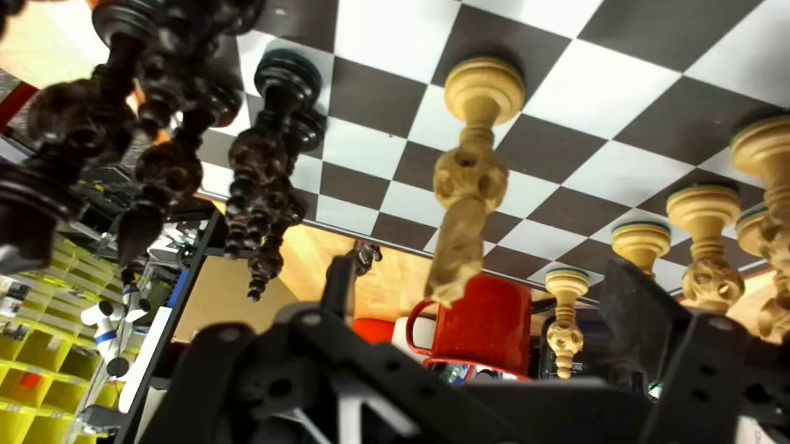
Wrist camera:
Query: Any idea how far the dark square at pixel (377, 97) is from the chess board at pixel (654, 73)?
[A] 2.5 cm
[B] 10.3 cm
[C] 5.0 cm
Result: B
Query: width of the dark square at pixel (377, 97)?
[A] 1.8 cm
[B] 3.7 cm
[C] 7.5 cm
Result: B
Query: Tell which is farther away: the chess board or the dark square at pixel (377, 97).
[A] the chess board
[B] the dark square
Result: B
